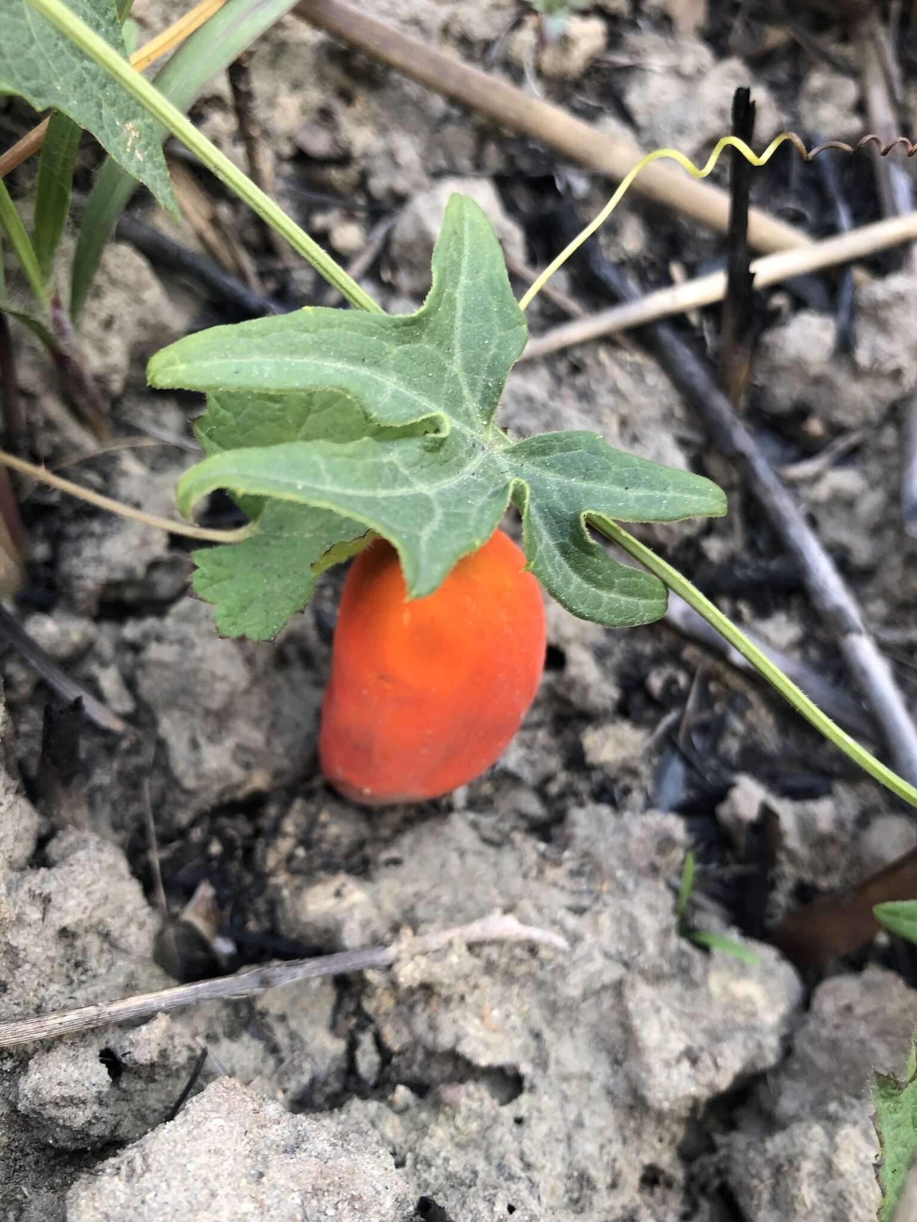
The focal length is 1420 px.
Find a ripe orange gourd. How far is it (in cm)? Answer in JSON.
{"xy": [429, 675], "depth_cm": 18.7}
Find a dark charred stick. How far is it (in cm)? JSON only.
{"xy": [739, 265], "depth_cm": 25.9}
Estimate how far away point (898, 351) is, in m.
0.28
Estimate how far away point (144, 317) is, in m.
0.24
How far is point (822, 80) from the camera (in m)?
0.31
